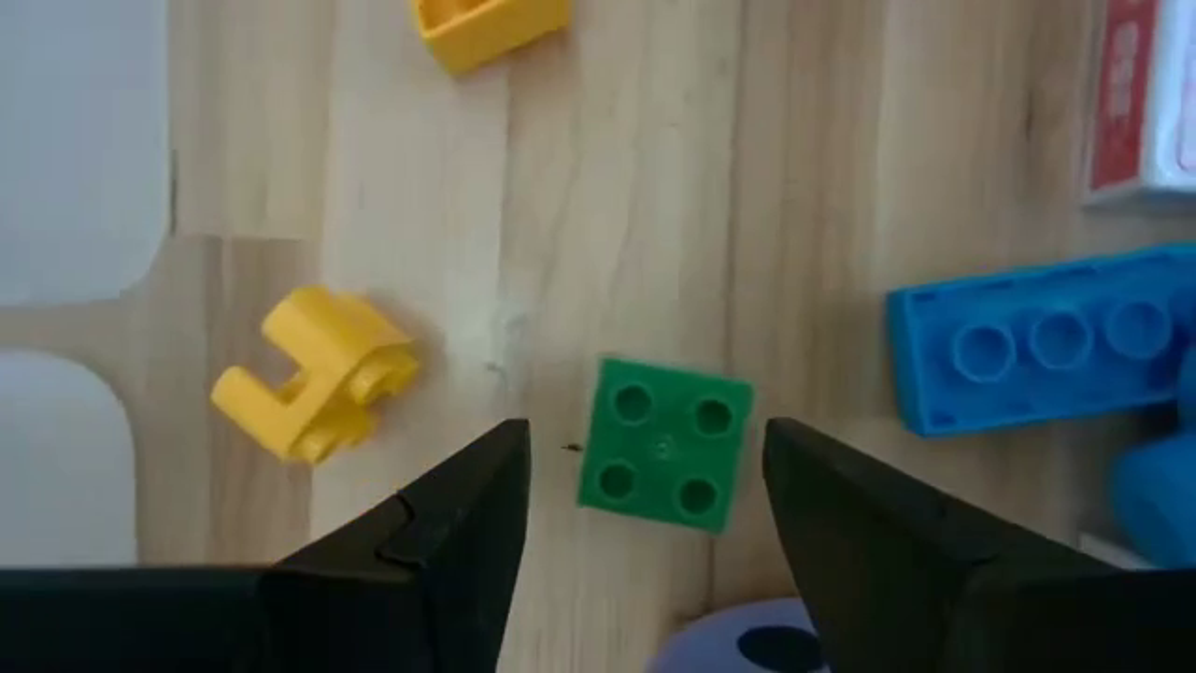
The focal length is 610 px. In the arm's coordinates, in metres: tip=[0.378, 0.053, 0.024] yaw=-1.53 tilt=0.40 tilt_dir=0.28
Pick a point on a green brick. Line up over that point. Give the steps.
Green brick: pixel (666, 443)
Spot straight below the gripper: (658, 437)
Gap right in the image ≈ 0.002 m
Gap up in the image ≈ -0.001 m
Image right, in the arm's axes = (cos(yaw), sin(yaw)) = (cos(-1.53), sin(-1.53)) = (0.041, -0.999)
Image up, in the arm's axes = (-sin(yaw), cos(yaw)) = (0.999, 0.041)
Move = gap right × image right + gap up × image up = 0.002 × (0.041, -0.999) + (-0.001) × (0.999, 0.041) = (-0.001, -0.002) m
New position = tip + move = (0.378, 0.053) + (-0.001, -0.002) = (0.377, 0.051) m
Length of the move = √((-0.001)² + (-0.002)²) = 0.002 m
Lined up already (within 0.02 m)? 0.002 < 0.02, so yes
